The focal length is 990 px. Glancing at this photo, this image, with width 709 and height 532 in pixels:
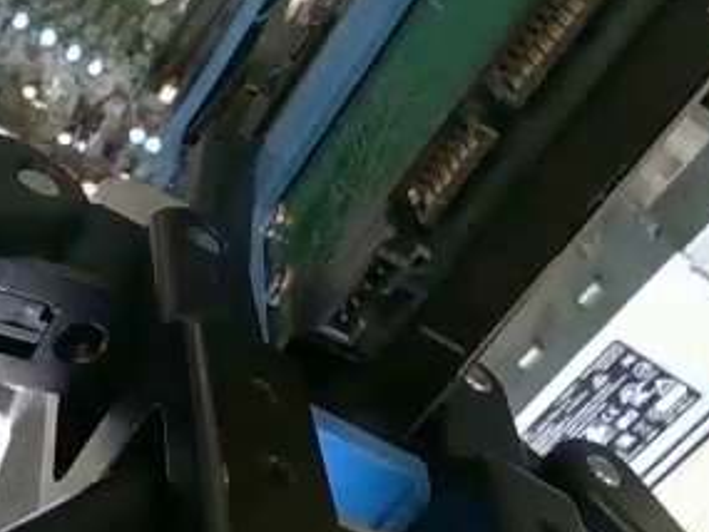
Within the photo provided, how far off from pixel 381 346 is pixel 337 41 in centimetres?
5.1

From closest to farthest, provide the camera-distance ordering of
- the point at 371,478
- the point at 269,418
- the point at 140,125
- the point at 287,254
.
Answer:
the point at 269,418 → the point at 371,478 → the point at 287,254 → the point at 140,125

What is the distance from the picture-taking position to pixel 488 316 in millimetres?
117

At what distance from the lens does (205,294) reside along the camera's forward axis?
0.10 m

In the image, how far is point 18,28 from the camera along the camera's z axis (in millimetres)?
474

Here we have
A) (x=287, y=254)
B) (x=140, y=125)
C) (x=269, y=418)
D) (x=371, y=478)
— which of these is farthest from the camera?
(x=140, y=125)

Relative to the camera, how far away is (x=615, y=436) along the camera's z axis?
0.43m

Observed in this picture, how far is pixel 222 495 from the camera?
0.08 metres

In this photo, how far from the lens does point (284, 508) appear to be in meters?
0.08

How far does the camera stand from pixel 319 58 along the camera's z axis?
0.15m

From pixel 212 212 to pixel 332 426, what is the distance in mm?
36

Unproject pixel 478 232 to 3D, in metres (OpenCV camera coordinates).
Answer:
(0.014, -0.004, 0.113)

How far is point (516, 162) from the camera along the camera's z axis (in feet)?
0.36

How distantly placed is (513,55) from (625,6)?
1.2 centimetres

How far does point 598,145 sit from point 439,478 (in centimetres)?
4.1

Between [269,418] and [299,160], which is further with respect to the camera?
[299,160]

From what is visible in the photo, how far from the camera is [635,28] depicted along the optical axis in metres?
0.10

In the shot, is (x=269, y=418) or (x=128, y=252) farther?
(x=128, y=252)

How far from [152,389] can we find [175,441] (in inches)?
0.44

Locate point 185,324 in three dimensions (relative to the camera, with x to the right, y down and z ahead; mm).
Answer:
(-17, 6, 98)

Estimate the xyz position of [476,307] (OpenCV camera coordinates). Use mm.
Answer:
(14, 5, 117)

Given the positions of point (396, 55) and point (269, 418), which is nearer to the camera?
point (269, 418)

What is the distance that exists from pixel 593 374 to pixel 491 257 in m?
0.32
